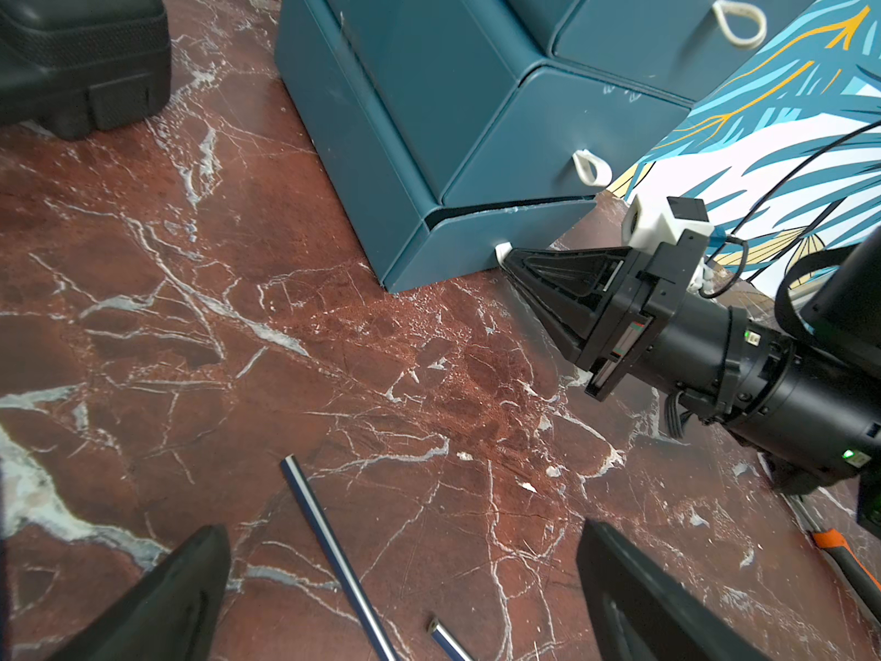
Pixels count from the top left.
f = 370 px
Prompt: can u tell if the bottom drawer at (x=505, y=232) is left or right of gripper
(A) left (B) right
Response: B

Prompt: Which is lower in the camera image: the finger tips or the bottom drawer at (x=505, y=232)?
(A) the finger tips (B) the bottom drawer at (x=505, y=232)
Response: A

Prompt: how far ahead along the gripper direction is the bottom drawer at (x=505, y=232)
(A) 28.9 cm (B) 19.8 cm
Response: B

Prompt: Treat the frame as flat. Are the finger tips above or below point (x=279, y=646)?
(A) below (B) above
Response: B

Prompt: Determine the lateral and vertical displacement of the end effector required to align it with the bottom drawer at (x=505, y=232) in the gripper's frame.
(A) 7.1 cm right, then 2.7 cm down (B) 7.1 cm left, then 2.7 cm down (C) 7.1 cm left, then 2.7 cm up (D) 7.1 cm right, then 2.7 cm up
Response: D

